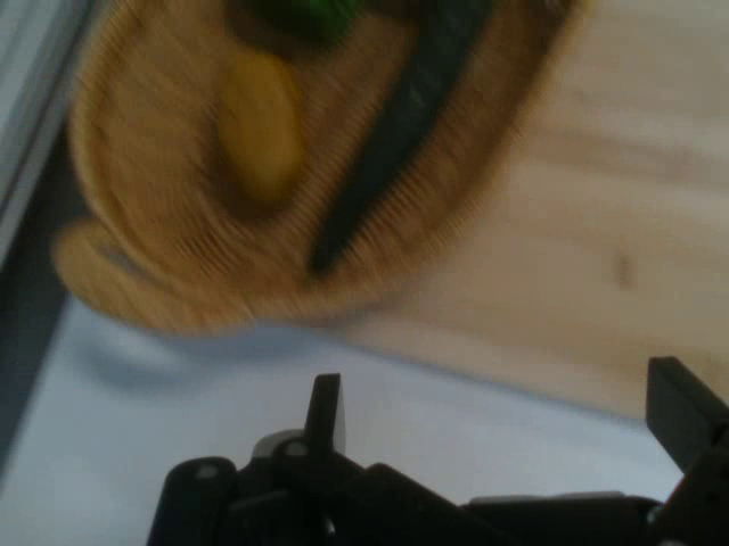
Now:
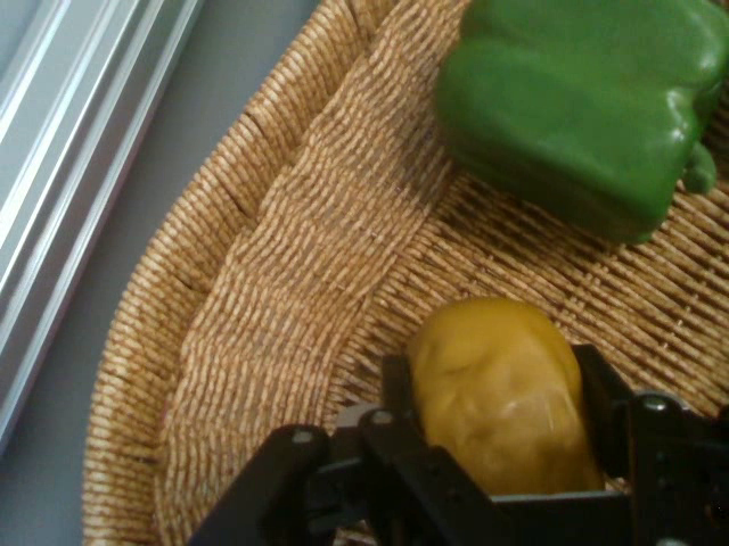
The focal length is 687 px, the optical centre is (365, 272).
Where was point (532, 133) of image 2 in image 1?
out of view
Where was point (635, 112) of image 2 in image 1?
out of view
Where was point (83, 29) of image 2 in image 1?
out of view
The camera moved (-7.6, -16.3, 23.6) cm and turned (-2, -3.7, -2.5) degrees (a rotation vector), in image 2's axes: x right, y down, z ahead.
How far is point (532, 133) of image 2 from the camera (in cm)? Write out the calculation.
Match in image 1: out of view, so can't triangulate
Depth ≈ 20.0 cm
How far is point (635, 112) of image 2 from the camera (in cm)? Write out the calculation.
Match in image 1: out of view, so can't triangulate
Depth ≈ 19.1 cm
